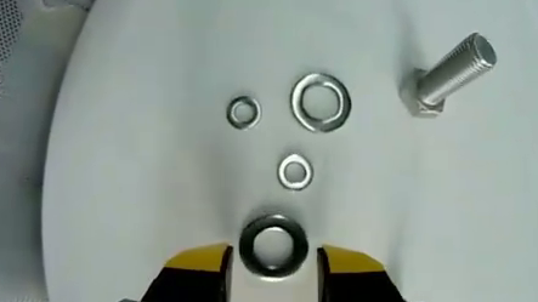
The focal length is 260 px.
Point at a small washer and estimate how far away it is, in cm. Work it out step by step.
Location: (293, 160)
Opposite edges: (295, 153), (295, 189)
Size in the image = 189 − 153 = 36 px
Physical size ≈ 1.9 cm
Distance from the camera = focal length × physical size / size in the image = 260 × 1.9 / 36 = 13.7 cm
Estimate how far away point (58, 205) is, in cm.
13.0
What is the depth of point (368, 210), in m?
0.13
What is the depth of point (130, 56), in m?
0.15
